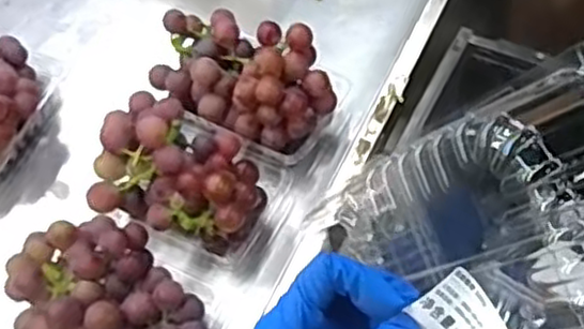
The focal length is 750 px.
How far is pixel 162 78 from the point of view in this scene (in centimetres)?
75.2

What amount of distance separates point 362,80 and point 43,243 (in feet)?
1.101

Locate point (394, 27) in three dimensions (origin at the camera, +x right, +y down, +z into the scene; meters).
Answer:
(0.109, -0.144, 0.804)

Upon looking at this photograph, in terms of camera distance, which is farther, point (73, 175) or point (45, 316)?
point (73, 175)

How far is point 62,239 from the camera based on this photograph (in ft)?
2.110

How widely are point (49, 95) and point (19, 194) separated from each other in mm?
111

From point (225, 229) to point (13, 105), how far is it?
0.253m

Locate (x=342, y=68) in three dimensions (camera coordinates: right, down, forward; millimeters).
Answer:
(52, -96, 766)

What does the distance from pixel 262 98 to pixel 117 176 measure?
0.150 metres

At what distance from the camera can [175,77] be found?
0.748 metres

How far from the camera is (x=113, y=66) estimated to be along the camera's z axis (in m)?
0.837

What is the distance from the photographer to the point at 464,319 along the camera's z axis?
0.972ft

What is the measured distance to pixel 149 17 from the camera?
86.1 centimetres

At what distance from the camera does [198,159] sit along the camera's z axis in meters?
0.681

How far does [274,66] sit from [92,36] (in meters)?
0.275

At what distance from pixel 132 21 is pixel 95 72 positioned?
74mm

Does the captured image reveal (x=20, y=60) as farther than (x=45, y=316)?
Yes

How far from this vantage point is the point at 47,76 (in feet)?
2.695

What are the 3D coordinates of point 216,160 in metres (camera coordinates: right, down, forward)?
(-0.065, -0.003, 0.666)

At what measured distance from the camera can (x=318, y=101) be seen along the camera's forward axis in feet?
2.332
